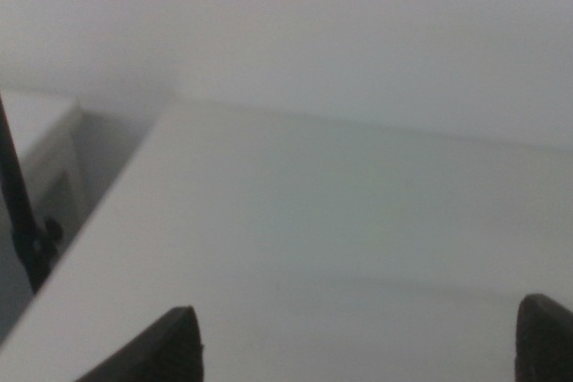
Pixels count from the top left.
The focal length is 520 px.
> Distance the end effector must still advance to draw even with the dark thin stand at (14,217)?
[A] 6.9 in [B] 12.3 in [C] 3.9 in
B
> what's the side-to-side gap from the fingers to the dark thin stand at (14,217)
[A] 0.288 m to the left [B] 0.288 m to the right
A
